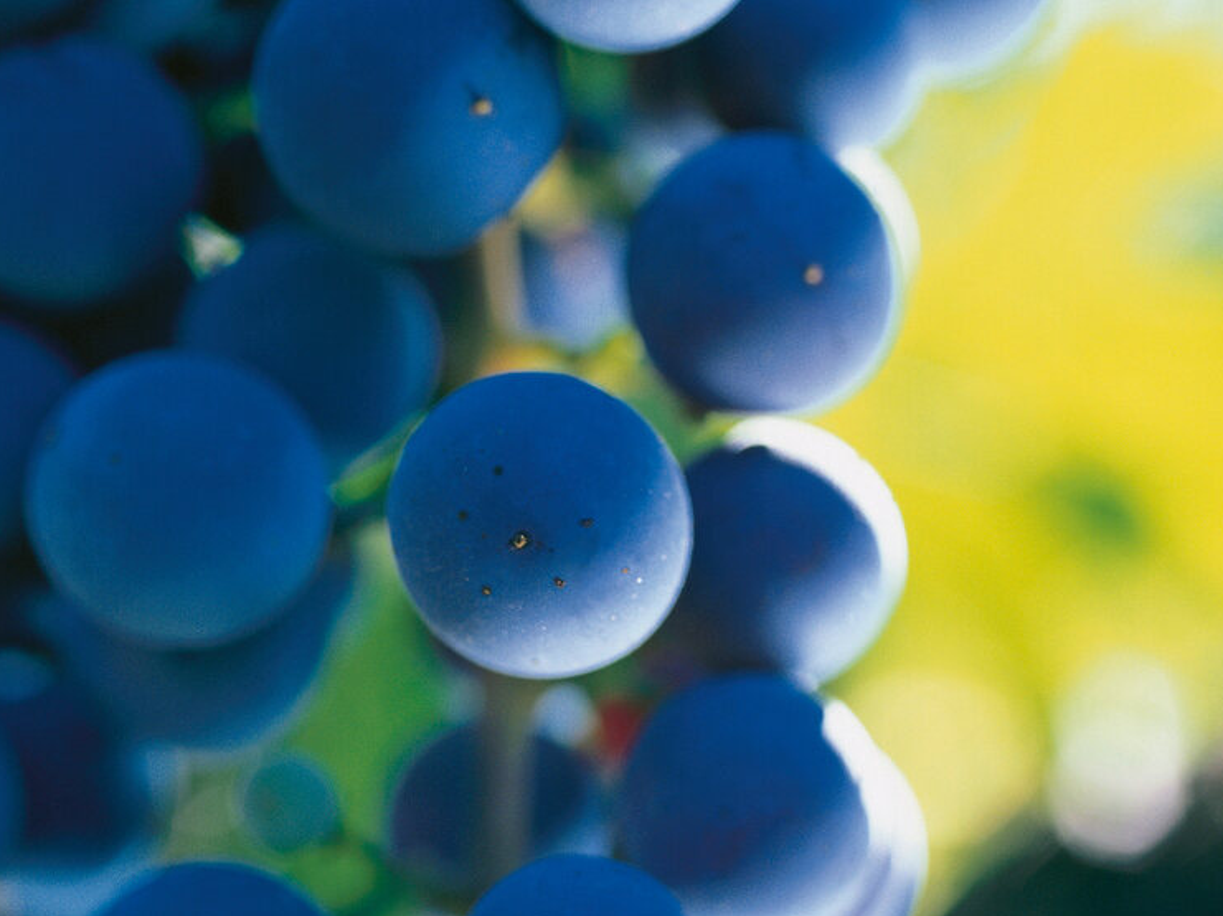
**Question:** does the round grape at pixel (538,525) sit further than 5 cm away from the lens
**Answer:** Yes

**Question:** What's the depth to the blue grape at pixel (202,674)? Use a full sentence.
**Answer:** From where the picture was taken, the blue grape at pixel (202,674) is about 11.3 cm away.

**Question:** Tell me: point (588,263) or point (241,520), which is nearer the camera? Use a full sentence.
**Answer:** Point (588,263) and point (241,520) differ in depth, and the closer of them is point (241,520).

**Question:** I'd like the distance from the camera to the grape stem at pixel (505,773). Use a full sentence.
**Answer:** The camera's distance to the grape stem at pixel (505,773) comes out to 11.5 cm.

